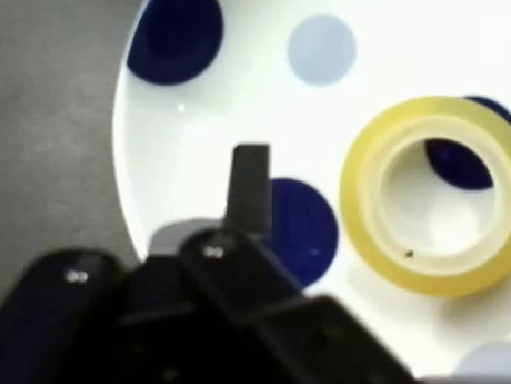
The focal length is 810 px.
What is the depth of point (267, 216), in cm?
13.2
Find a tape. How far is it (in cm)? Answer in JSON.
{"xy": [460, 273], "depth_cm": 19.0}
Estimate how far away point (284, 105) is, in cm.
21.5
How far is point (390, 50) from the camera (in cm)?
20.9
